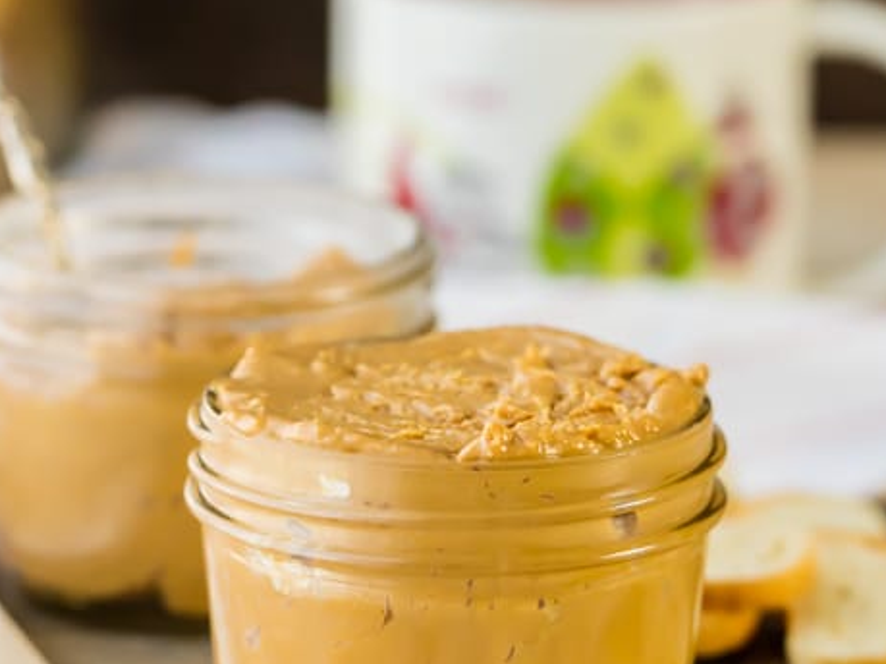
Which is the far one, the second glass jar at pixel <153, 356> or the ceramic mug? The ceramic mug sits farther back.
Do you think the glass jar of peanut butter at pixel <454, 564> or pixel <101, 506> is closer to the camera? the glass jar of peanut butter at pixel <454, 564>
Is pixel <763, 80> less than 140 centimeters away from where the picture was taken? Yes.
How long would a straight line from the ceramic mug at pixel <624, 93> to pixel <166, 599> be? Answer in centimeters. It's about 22.3 centimeters.
how far away is pixel <166, 599> from the camera in this shot
Answer in centimeters. About 68.2 centimeters from the camera.
Find the depth of pixel <632, 120>. Answer in centimeters. Maybe 87.4 centimeters.
Give me the direct distance from pixel <101, 506> to the glass jar of peanut butter at pixel <454, 564>. Answer in centimeters. About 12.2 centimeters apart.
